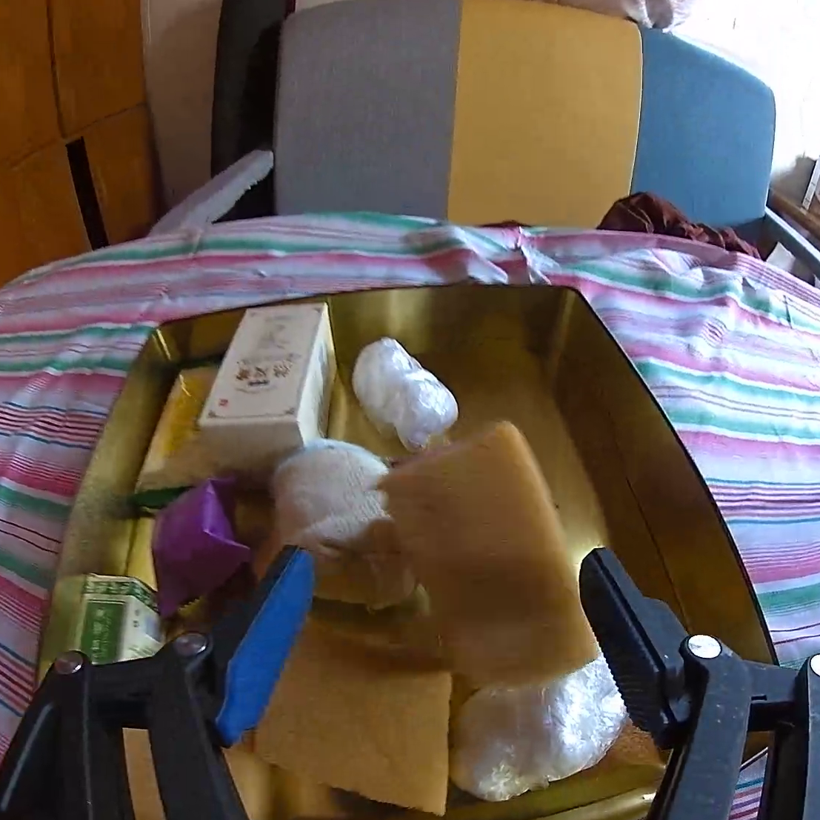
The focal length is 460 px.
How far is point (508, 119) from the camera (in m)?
0.74
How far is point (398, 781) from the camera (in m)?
0.11
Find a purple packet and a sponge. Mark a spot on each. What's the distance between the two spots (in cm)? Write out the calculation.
Purple packet: at (195, 547), depth: about 16.1 cm
Sponge: at (478, 527), depth: about 12.7 cm
Difference in the image plane: about 11.3 cm
Depth difference = 16.1 - 12.7 = 3.4 cm
Distance = sqrt(difference in the image plane^2 + depth difference^2) = sqrt(11.3^2 + 3.4^2) = 11.8 cm
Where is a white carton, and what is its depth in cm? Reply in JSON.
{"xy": [264, 407], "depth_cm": 19.7}
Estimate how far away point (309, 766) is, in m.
0.11
